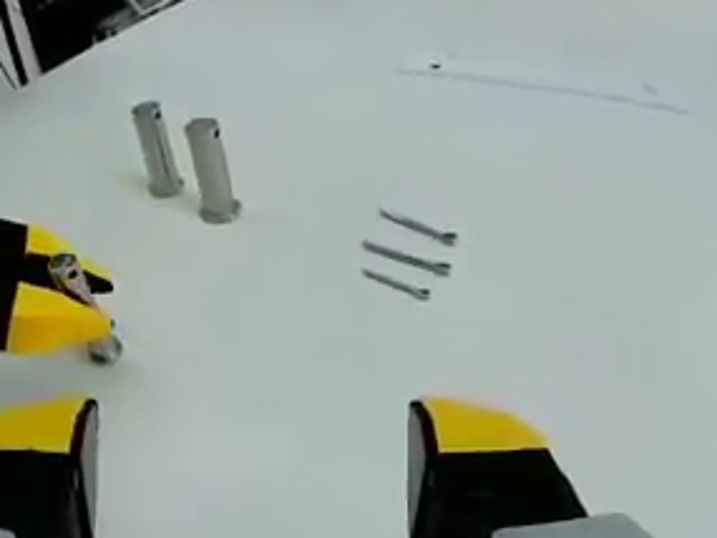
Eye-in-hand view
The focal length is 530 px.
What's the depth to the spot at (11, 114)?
Roughly 472 mm
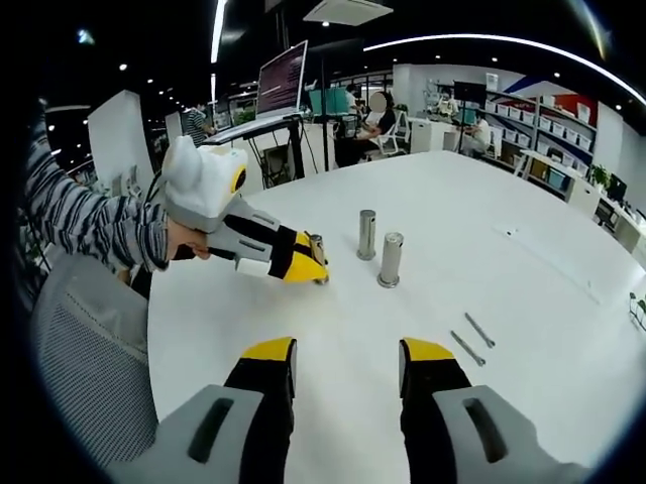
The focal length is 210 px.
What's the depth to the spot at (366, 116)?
Roughly 2143 mm
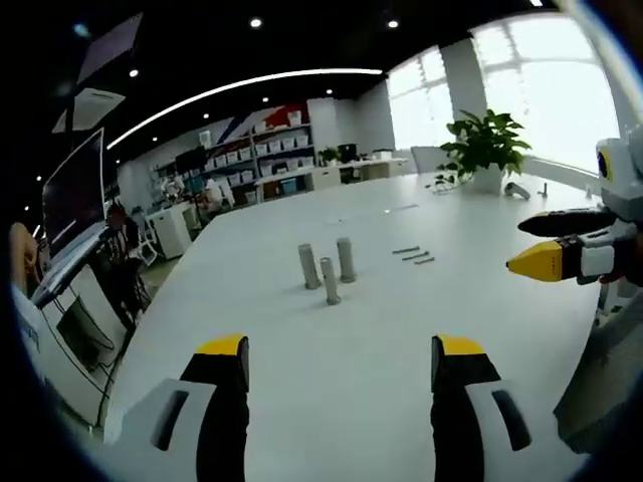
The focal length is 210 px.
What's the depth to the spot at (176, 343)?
Roughly 211 mm
